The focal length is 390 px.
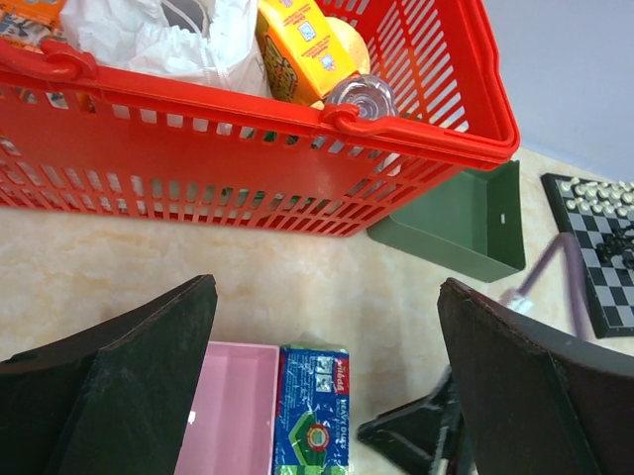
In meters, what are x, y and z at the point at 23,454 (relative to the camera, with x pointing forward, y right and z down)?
(0.060, -0.047, 0.034)

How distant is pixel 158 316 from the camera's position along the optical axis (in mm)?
101

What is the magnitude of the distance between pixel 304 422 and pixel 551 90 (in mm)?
606

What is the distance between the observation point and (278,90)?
14.18 inches

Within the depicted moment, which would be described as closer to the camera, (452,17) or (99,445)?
(99,445)

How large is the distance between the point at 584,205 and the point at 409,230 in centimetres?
40.8

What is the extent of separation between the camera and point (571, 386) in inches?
2.67

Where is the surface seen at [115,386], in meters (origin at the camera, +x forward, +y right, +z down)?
(0.080, -0.043, 0.031)

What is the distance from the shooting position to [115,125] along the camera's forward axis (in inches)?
9.63

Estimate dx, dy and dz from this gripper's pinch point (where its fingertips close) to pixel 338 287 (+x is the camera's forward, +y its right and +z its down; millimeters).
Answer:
(309, 18, 39)

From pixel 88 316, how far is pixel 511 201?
0.54m

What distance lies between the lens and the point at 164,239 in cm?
40.9

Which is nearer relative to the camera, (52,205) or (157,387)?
(157,387)

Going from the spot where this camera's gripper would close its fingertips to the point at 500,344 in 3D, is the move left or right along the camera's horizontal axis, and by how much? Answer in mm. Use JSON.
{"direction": "right", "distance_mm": 43}

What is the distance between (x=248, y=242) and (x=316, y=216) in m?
0.09

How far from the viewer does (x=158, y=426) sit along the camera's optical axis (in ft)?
0.33

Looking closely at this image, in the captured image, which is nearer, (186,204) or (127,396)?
(127,396)

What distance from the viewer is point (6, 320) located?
1.093 ft

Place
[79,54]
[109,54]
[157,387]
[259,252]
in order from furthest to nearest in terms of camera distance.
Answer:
[259,252] → [109,54] → [79,54] → [157,387]

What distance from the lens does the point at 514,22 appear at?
50.5cm

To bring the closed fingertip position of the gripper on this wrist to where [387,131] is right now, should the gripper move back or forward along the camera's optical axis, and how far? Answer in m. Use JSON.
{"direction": "forward", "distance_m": 0.095}

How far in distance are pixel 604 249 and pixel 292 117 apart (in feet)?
2.08

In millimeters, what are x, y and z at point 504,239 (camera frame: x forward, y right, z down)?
(534, 253, 3)

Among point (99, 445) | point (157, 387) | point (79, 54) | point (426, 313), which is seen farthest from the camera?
point (426, 313)

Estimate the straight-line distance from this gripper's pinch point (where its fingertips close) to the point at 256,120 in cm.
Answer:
12.6

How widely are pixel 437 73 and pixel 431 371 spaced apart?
0.33 meters

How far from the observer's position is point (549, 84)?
0.59 meters
